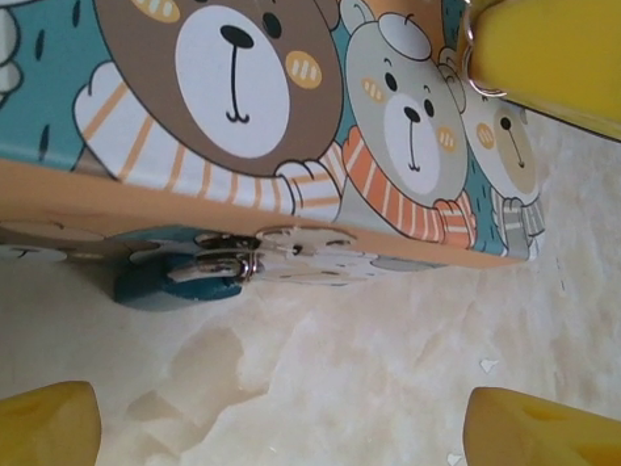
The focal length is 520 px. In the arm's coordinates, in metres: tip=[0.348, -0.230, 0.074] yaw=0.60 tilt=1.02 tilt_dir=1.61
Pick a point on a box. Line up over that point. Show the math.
Box: pixel (37, 187)
Spot straight below the gripper: (136, 409)
Offset right in the picture ~ -0.049 m
Offset up in the picture ~ 0.029 m
Picture right, in the arm's axes = (cos(yaw), sin(yaw)) = (cos(0.60), sin(0.60)) = (0.825, 0.565)
Picture up, in the arm's axes = (-sin(yaw), cos(yaw)) = (-0.565, 0.825)
Move = offset right * picture right + offset up * picture up = -0.049 * (0.825, 0.565) + 0.029 * (-0.565, 0.825) = (-0.057, -0.004) m
Target = tip + move = (0.348, -0.230) + (-0.057, -0.004) = (0.291, -0.234) m
Distance to move = sqrt((-0.057)**2 + (-0.004)**2) = 0.057 m
Lined up before the move (within 0.02 m)? 0.057 >= 0.02, so no
